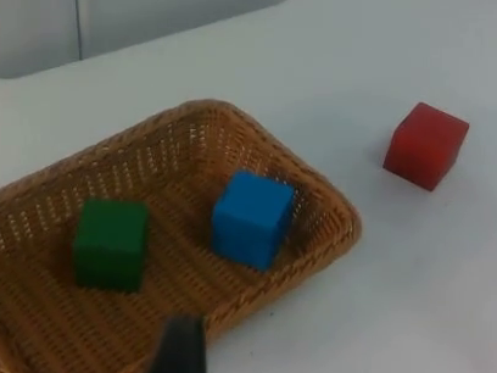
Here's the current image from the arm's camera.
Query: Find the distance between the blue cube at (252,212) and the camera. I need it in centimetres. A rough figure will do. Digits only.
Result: 56
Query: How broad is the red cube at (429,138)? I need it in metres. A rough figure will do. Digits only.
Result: 0.05
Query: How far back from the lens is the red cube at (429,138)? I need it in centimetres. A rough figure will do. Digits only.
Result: 64
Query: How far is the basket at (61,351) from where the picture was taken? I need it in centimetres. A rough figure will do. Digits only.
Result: 53
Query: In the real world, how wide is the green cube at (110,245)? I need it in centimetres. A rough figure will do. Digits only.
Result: 5
